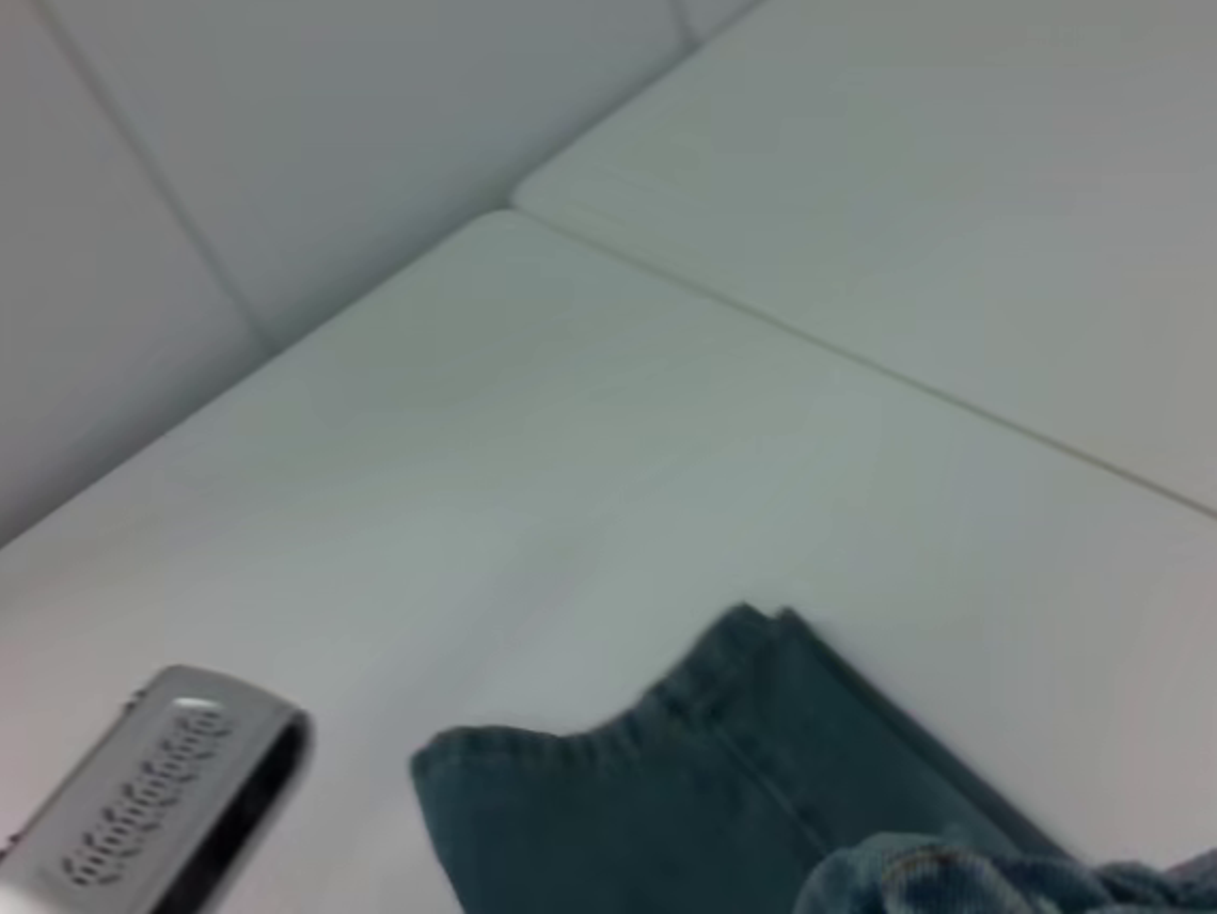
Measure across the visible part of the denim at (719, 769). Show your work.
Physical size ≈ 19.4 cm
Edges: (431, 836), (912, 725)
Apparent size = √((912 - 431)² + (836 - 725)²) = 494 px
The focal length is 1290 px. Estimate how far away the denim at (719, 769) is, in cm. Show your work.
Distance from the camera = focal length · physical size / apparent size = 1290 · 19.4 / 494 = 50.7 cm
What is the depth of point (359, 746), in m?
0.588
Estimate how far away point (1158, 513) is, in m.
0.523
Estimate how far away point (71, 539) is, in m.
0.795
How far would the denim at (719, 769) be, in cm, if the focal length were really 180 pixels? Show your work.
Distance from the camera = focal length · physical size / apparent size = 180 · 19.4 / 494 = 7.1 cm
